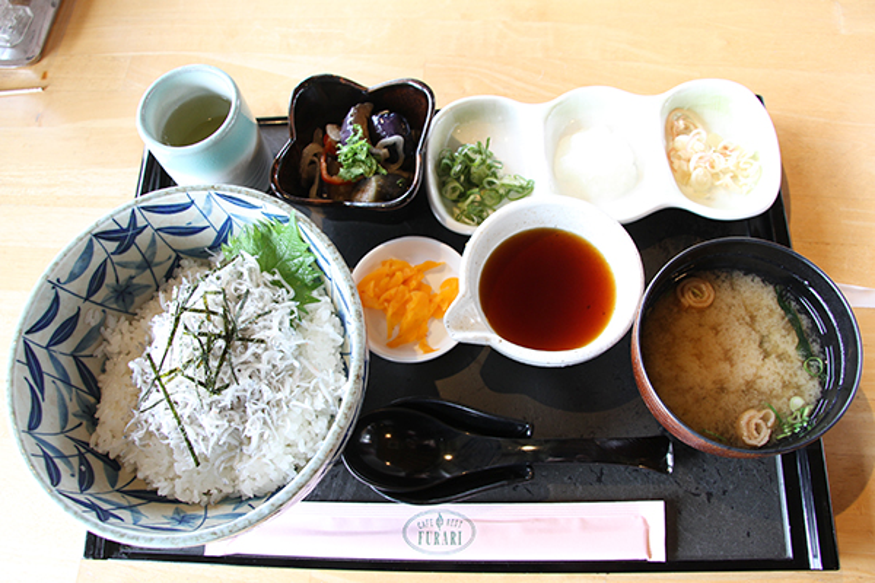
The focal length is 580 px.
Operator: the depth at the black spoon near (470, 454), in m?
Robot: From where the picture was taken, the black spoon near (470, 454) is about 0.275 metres away.
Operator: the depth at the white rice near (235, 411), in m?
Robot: From where the picture was taken, the white rice near (235, 411) is about 0.253 metres away.
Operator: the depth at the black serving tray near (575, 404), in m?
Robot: From where the picture was taken, the black serving tray near (575, 404) is about 0.295 metres away.
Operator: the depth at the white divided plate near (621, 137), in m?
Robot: From where the picture was taken, the white divided plate near (621, 137) is about 0.351 metres away.
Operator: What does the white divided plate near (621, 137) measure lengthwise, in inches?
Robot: Measured along its longest side, the white divided plate near (621, 137) is about 8.2 inches.
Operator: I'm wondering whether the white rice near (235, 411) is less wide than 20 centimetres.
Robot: yep
